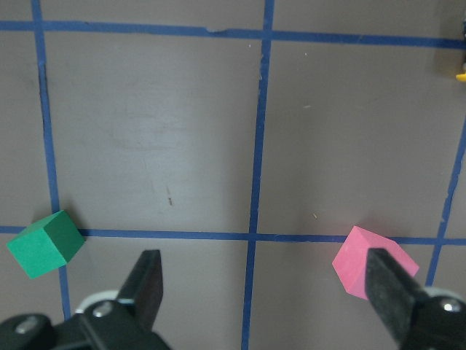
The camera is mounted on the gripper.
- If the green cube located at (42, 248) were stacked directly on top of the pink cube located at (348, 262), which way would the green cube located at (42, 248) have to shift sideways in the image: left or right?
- Right.
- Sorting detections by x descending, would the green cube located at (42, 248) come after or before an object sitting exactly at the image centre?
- After.
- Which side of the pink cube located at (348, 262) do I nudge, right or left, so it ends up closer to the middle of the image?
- Right.
